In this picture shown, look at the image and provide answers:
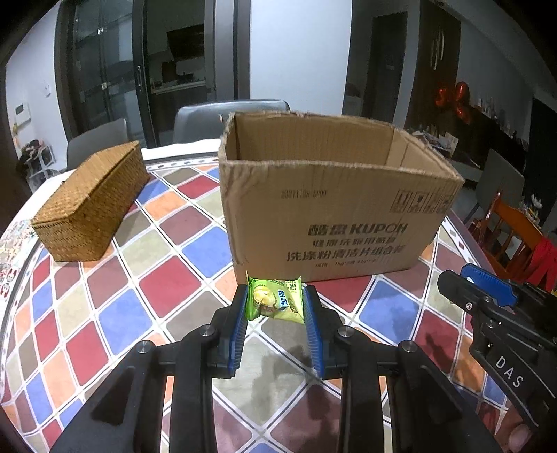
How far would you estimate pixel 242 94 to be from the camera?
1.066m

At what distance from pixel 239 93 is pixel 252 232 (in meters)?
1.248

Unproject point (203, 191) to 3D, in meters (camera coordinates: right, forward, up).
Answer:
(-0.134, 0.372, 0.084)

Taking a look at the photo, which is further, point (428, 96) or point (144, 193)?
point (428, 96)

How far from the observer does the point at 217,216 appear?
321mm

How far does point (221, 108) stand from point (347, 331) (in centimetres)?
67.2

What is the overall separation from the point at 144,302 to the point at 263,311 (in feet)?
0.610

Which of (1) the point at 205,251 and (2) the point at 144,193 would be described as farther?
(2) the point at 144,193

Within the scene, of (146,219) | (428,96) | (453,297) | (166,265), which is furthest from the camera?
(428,96)

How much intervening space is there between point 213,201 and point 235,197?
22.1 cm

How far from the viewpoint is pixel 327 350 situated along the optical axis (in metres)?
0.068

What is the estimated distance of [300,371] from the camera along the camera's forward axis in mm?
170

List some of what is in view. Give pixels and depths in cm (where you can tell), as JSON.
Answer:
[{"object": "coloured diamond-pattern cloth", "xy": [167, 286], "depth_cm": 22.9}, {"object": "green snack packet", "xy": [273, 300], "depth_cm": 10.8}, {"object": "open cardboard box", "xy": [334, 223], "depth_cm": 17.0}, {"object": "lidded wicker basket", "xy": [91, 206]}]

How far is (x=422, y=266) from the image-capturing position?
0.848 feet

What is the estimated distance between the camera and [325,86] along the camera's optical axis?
1.047m

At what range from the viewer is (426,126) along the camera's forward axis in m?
1.805

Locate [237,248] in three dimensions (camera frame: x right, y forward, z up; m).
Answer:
(-0.033, 0.184, -0.010)

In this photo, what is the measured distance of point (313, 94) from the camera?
1.090 metres
